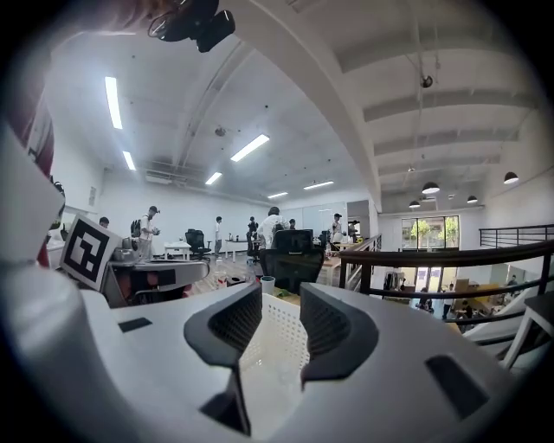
The distance from the camera to the point at <364, 126> exceeds that to the mug @ <267, 283> by 1.75 m.
Of the point at <368, 111> and the point at <172, 193>, the camera is closer to the point at <368, 111>.
Looking at the point at <307, 192> and the point at <178, 153>, the one further back is the point at <307, 192>.
The depth of the point at <275, 160> is 4.40 m.
